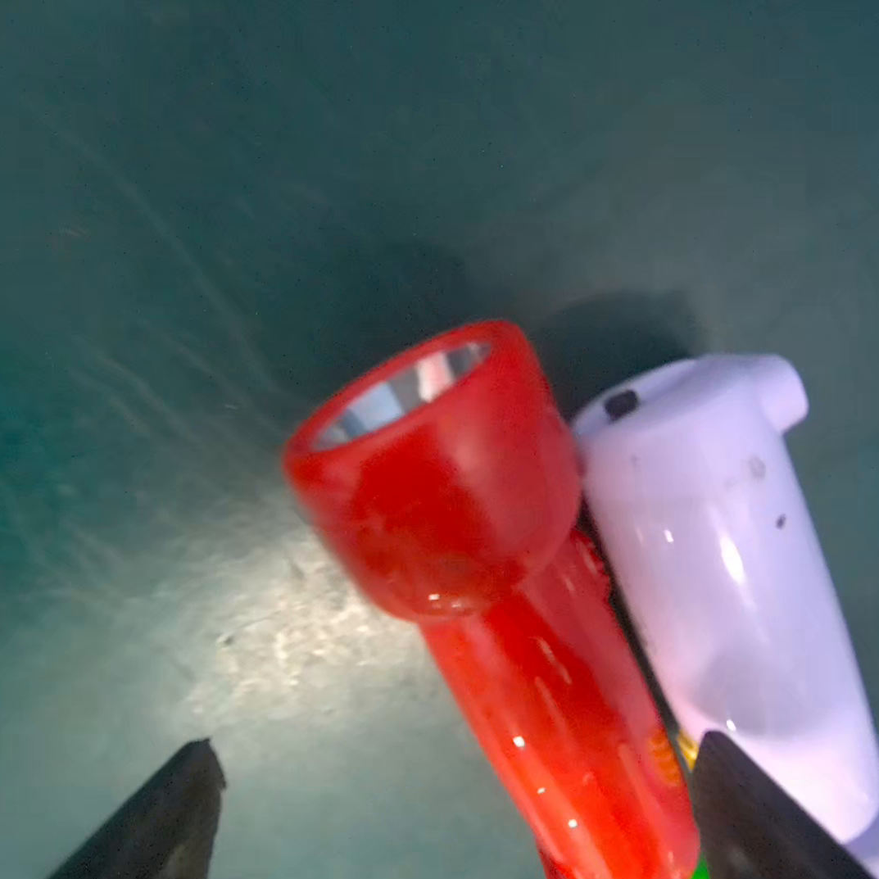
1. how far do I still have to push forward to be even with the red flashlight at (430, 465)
Depth-wise, along the approach, the red flashlight at (430, 465) lies in front of the fingers by 0.3 in.
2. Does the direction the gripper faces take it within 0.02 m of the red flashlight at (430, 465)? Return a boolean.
false
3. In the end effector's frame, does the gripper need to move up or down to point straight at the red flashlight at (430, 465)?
To aim directly at the red flashlight at (430, 465), the end effector must shift, in its own frame, up.
